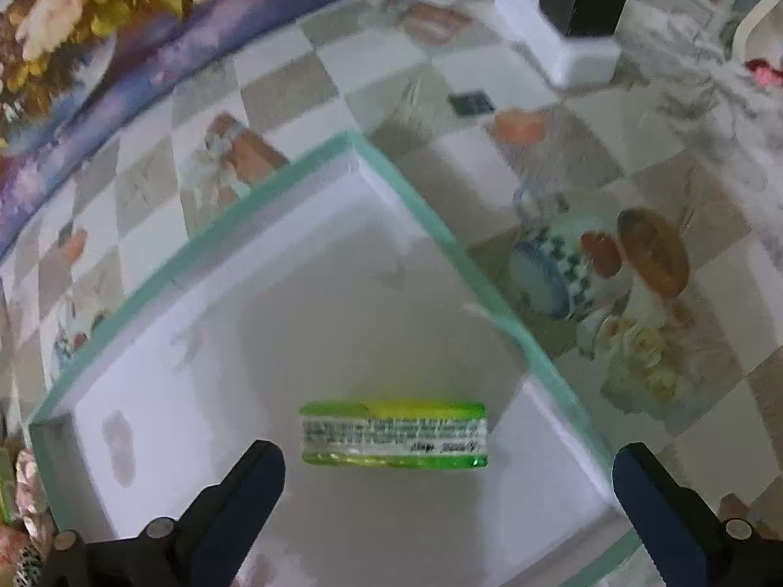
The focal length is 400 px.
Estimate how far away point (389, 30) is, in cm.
23.2
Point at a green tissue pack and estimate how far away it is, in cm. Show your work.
Position in the image: (394, 435)
Edge pixels: (394, 399), (394, 468)
Size in pixels = 468 - 399 = 69 px
Real size ≈ 2.3 cm
Depth = focal length · real size / size in pixels = 400 · 2.3 / 69 = 13.3 cm
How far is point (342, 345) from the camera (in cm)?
18.1
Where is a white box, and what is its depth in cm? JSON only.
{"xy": [582, 62], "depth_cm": 20.1}
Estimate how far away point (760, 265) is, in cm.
18.7
